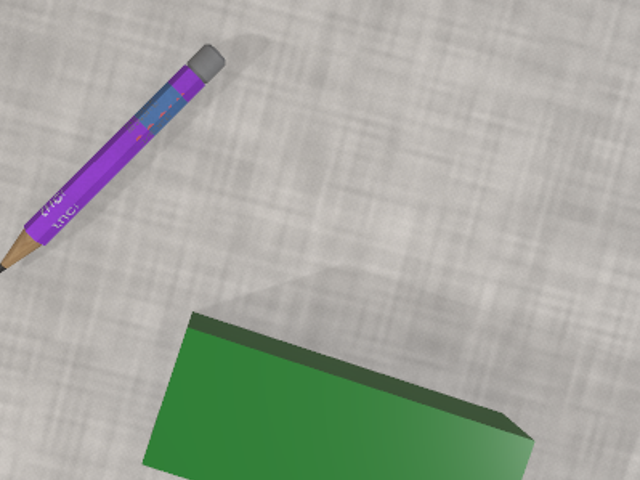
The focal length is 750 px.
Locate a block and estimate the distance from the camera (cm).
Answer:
(339, 443), 22.8 cm

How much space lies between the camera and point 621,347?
10.40 inches

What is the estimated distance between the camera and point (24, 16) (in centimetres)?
23.3

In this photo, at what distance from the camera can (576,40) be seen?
25.4 centimetres

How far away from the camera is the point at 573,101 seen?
0.839 ft

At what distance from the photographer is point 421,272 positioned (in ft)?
0.834

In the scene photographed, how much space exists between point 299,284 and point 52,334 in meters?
0.083

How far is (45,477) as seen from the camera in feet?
0.805

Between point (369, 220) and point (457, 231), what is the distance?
3.0 centimetres

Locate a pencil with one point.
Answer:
[116,154]

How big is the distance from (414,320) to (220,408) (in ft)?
0.238

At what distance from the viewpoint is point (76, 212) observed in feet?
0.769

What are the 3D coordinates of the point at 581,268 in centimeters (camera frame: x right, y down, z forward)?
(8.7, 0.9, 26.0)

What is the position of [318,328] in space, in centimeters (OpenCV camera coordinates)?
(-0.1, 2.9, 25.2)

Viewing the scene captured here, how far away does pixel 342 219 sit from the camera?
0.820ft
